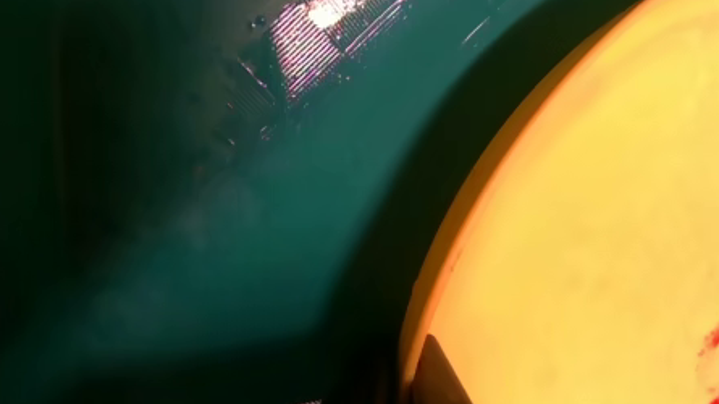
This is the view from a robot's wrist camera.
Relative to the tray at x=199, y=173, the spot at x=634, y=298 is further back by 3.4 centimetres.
The real-world distance between the tray at x=199, y=173 and the spot at x=695, y=210 is approximately 10.3 centimetres.
Looking at the spot at x=377, y=396 and the spot at x=685, y=267, the one further back is the spot at x=685, y=267.
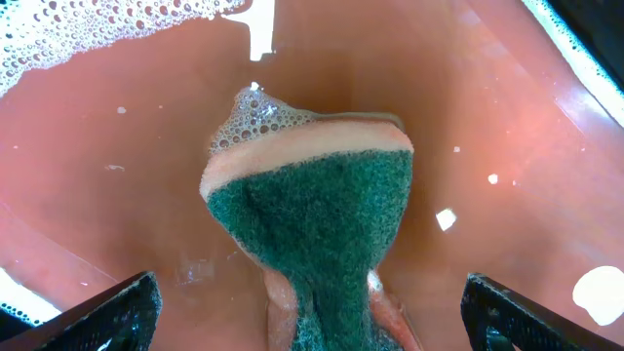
The real-world distance between the sponge at x=313, y=204 and the spot at x=526, y=173 is approximately 7.1 centimetres.
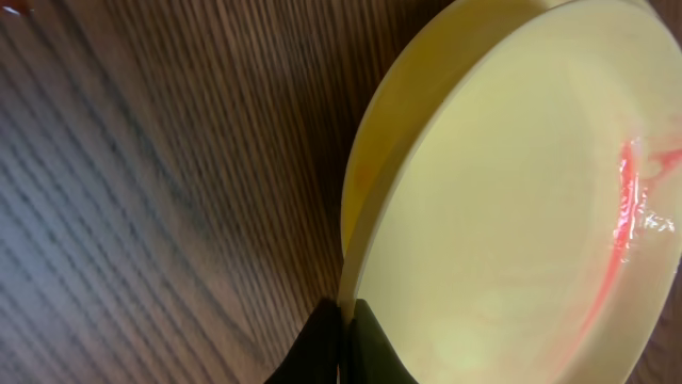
The real-world distance between the spot at x=425, y=226 and the spot at x=5, y=177 is approximately 14.5 centimetres.
